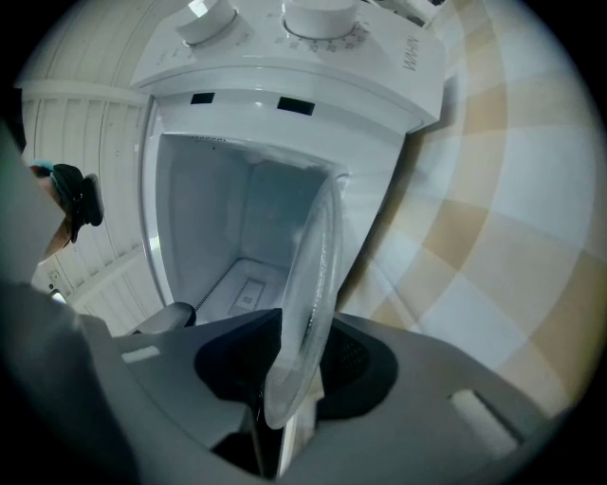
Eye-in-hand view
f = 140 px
A string stretched from the point at 236,195 to the point at 368,300 would measure 33.6 centimetres.
The point at 365,270 is at a depth of 13.0 centimetres.
The depth of the point at 381,236 is 11.9 centimetres.
Of the point at 198,224 and the point at 236,195, the camera is closer to the point at 198,224.
The camera is separated from the point at 368,300 by 11.3 centimetres.
The point at 202,170 is at a depth of 17.0 centimetres.
